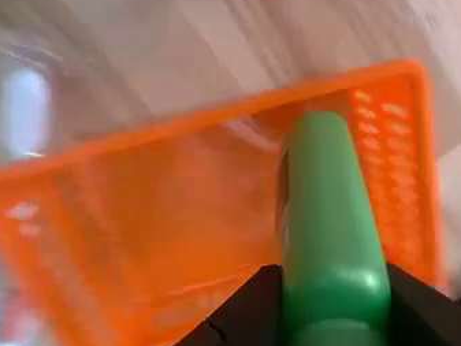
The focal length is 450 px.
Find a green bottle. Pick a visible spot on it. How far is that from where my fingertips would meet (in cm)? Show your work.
Where the fingertips would meet: pixel (333, 281), depth ~ 10.9 cm
Green bottle: pixel (326, 252), depth ~ 8.9 cm
Ahead = object depth - fingertip depth = 8.9 - 10.9 = -2.0 cm
Right of the fingertips ~ -0.3 cm
Down from the fingertips ~ -0.9 cm
Total distance = sqrt(ahead**2 + right**2 + down**2) = sqrt((-2.0)**2 + (-0.3)**2 + (-0.9)**2) = 2.2 cm
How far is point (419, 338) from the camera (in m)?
0.07
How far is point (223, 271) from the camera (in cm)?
22.7
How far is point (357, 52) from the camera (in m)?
0.19
